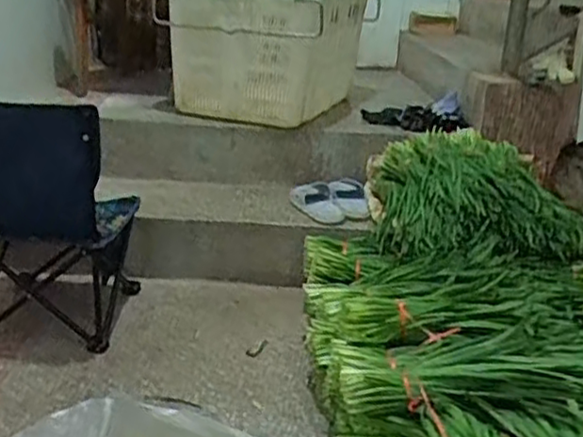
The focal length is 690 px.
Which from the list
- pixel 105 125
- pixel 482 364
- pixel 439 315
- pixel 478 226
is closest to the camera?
pixel 482 364

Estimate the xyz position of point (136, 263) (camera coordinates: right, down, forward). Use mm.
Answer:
(-423, 122, 1867)

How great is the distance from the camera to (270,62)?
2.074m

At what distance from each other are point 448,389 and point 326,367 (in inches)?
12.35

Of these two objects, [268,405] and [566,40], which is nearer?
[268,405]

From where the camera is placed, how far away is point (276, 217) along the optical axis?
1840mm

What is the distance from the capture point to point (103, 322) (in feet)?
5.191

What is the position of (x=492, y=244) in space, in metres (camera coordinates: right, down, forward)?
(0.436, 0.056, 1.529)

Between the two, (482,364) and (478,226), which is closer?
(482,364)

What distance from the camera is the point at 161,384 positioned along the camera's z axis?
1403 mm

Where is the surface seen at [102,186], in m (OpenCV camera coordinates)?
(-0.521, -0.089, 1.883)

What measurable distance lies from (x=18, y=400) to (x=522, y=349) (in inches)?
36.92

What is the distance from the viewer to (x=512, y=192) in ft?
5.427

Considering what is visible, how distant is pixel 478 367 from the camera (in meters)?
1.023

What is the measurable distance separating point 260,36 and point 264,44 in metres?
0.042

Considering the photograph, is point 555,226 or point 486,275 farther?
point 555,226

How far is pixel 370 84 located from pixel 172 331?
1.362 m

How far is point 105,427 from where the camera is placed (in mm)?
815

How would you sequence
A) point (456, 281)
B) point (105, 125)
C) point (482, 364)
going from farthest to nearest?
point (105, 125) → point (456, 281) → point (482, 364)

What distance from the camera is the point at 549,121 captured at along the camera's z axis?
171.8 cm

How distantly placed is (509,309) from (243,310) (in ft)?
2.155

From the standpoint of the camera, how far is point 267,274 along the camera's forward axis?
1.839 meters

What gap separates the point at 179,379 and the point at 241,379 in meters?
0.128
